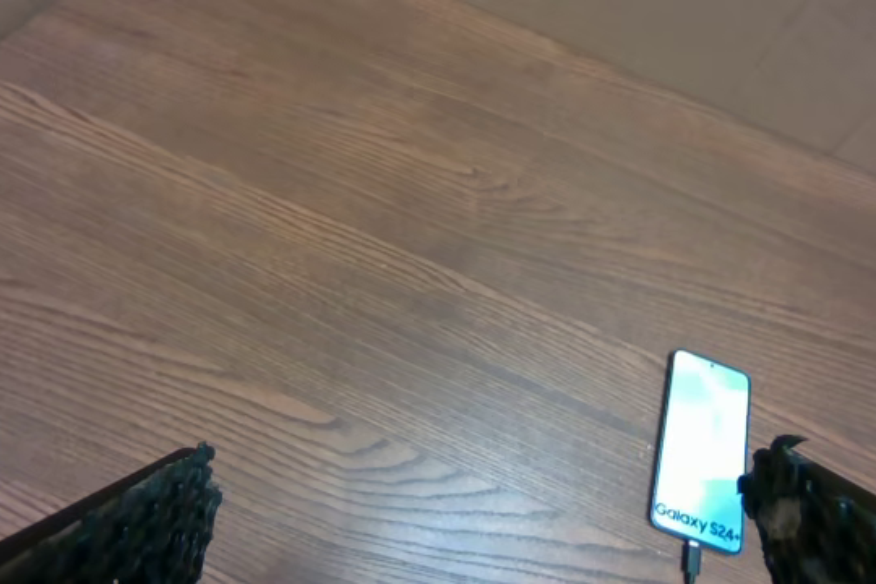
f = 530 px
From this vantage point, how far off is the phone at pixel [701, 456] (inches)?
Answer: 17.1 inches.
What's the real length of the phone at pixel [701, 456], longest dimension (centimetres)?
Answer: 15.4 centimetres.
